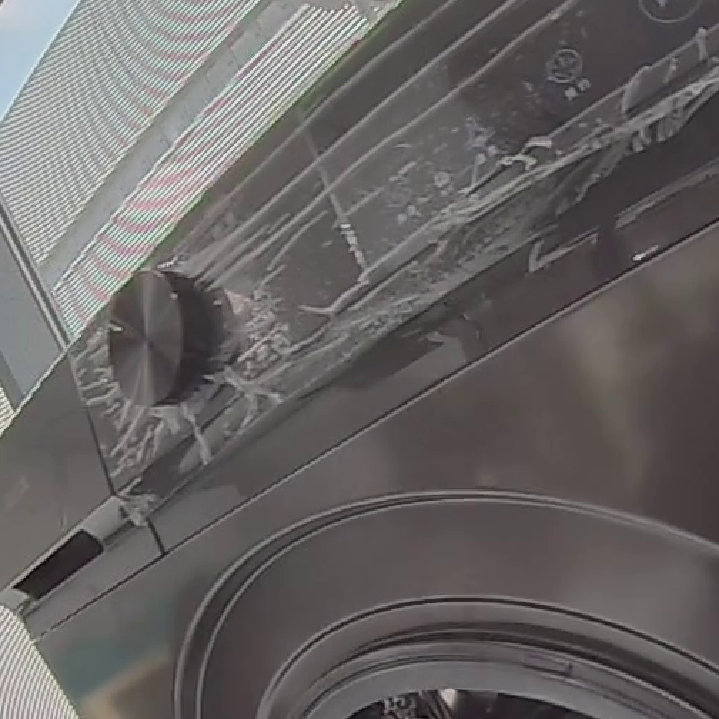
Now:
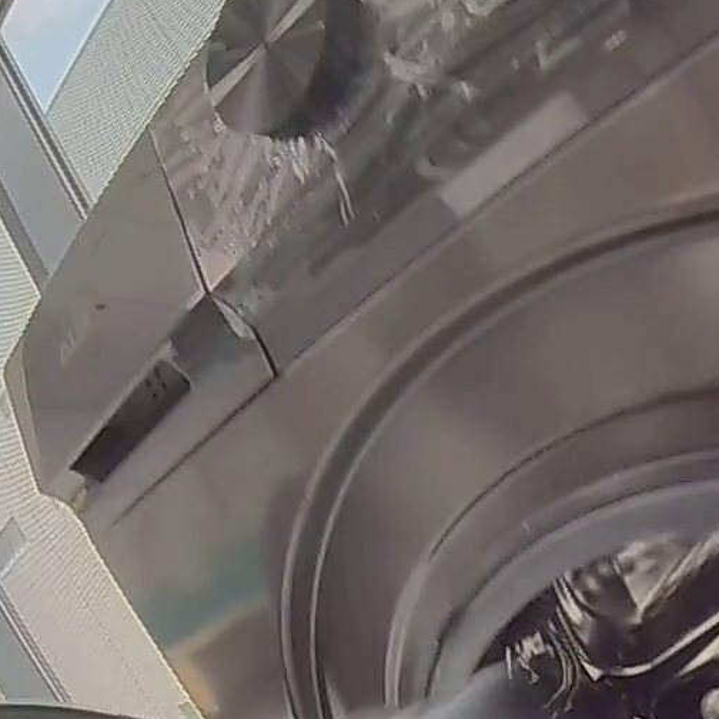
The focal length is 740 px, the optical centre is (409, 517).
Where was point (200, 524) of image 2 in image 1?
[113, 642]
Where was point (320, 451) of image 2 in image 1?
[196, 607]
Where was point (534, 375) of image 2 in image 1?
[334, 580]
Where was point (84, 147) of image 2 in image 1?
[29, 208]
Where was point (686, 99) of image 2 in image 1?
[417, 426]
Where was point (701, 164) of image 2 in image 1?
[427, 469]
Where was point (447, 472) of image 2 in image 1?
[283, 632]
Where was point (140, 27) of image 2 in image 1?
[85, 101]
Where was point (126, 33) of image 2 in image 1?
[71, 104]
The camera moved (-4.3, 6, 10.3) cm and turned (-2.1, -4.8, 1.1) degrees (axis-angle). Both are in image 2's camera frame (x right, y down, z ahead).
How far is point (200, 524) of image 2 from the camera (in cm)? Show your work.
In image 1: (113, 642)
Lens distortion: too large to triangulate
Depth ≈ 33.7 cm
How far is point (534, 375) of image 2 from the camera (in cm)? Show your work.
In image 1: (334, 580)
Lens distortion: small
Corrected for the turn = (334, 580) rotated by (2.1, 4.8, -1.1) degrees = (397, 553)
Parallax in y = 553 - 375 = 178 px
Pixels from centre = 553 - 517 = 36 px
Depth = (focal length * move down - pixels from centre * move ahead) / parallax = (740 * 6 - 36 * 10.3) / 178 = (4440 - 370.8) / 178 = 4069.2 / 178 = 22.9 cm
